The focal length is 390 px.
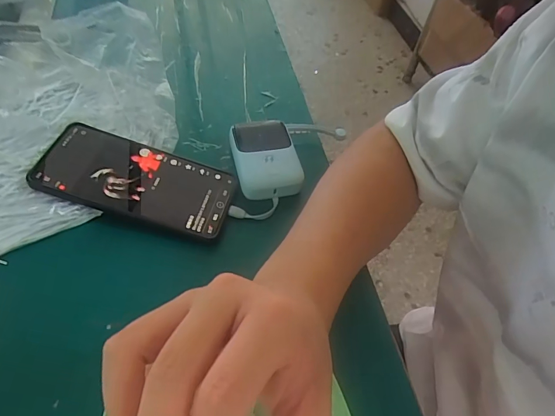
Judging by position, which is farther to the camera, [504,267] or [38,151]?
[38,151]

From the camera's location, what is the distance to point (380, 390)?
0.484 m

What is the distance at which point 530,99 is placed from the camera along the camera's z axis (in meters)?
0.230

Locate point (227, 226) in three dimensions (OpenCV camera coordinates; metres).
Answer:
(-0.044, 0.017, 0.344)

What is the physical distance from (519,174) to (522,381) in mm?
140

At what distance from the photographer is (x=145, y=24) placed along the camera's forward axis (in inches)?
17.92

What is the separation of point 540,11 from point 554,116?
7.4 centimetres

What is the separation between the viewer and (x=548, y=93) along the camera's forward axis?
8.74 inches

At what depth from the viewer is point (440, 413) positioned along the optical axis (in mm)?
331

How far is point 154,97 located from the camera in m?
0.416

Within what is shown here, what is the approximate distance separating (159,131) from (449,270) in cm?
30.8

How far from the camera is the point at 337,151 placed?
1.396 ft

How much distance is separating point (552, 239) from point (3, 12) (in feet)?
2.265

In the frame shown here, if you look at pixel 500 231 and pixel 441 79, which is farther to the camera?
pixel 441 79

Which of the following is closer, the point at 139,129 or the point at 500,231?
the point at 500,231

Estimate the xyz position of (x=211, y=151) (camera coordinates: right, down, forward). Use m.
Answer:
(-0.068, -0.058, 0.403)

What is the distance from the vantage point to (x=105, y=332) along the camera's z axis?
0.923ft

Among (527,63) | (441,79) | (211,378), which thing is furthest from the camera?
(441,79)

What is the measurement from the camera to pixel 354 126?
164.1 cm

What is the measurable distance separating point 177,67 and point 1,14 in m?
0.282

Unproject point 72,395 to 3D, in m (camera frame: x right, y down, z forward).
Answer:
(-0.135, 0.123, 0.257)

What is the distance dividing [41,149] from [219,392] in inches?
11.92

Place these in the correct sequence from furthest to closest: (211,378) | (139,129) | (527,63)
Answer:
(139,129), (527,63), (211,378)
